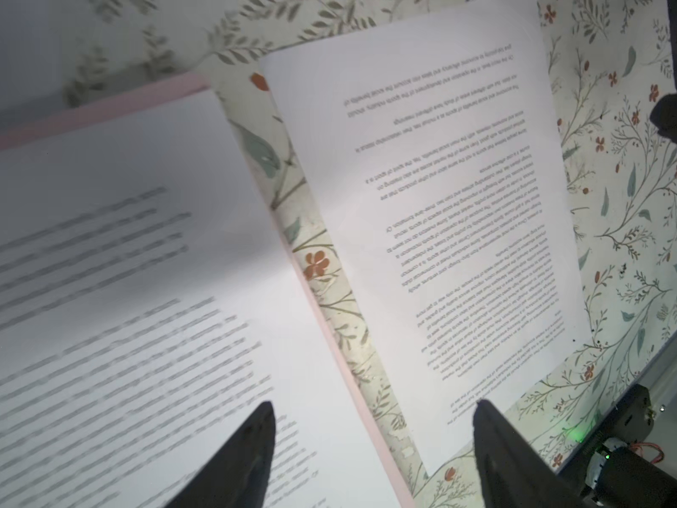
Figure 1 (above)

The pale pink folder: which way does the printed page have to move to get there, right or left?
left
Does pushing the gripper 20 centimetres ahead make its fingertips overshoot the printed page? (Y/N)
Y
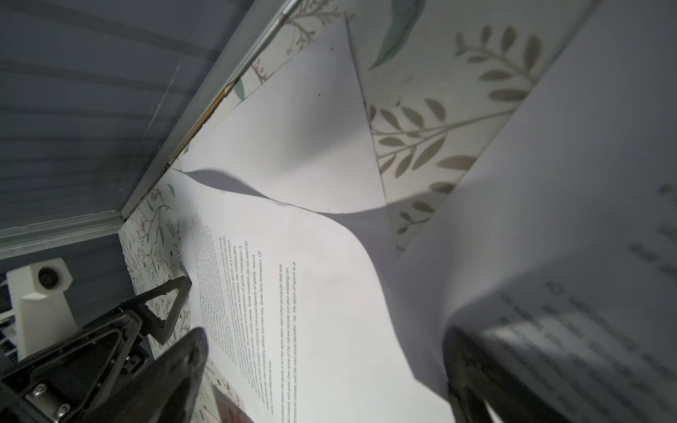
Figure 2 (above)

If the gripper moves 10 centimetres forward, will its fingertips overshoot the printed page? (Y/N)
Y
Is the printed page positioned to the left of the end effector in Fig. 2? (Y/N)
Y
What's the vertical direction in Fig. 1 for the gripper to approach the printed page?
up
